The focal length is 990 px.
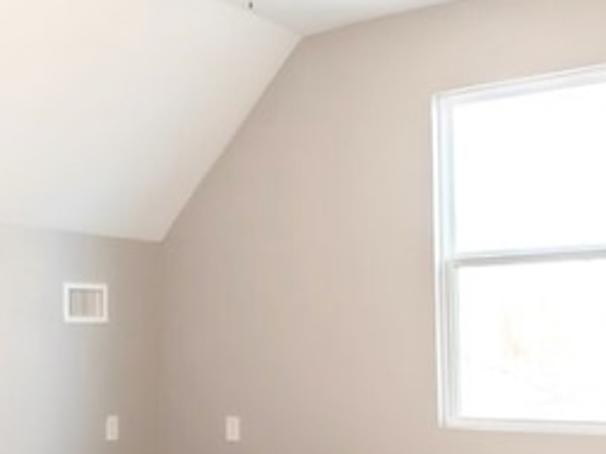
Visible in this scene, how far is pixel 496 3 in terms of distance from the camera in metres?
4.58

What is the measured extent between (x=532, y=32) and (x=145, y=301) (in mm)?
2406

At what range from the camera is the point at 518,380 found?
4422mm

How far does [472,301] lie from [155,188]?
174 centimetres

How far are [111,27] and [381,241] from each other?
1.60 meters

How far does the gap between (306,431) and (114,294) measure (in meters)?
1.25

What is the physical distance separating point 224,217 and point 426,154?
1188 millimetres

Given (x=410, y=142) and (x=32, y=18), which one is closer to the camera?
(x=32, y=18)

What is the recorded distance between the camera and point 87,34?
415 centimetres

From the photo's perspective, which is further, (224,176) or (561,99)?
(224,176)

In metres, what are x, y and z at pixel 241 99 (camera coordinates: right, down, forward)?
(-0.32, -0.66, 5.16)

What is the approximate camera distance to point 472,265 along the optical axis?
4569mm

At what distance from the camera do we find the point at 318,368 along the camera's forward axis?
16.1ft

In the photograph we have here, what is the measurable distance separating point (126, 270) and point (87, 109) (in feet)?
3.62

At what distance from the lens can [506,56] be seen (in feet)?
14.9

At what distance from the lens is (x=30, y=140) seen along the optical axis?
4348 mm

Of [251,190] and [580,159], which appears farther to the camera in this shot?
[251,190]

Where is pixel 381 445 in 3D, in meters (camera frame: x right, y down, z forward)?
(0.37, 1.04, 4.67)

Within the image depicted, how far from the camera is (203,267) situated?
533 centimetres

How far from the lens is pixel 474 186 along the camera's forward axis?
464 cm

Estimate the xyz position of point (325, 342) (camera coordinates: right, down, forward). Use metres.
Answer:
(0.11, 0.57, 4.89)
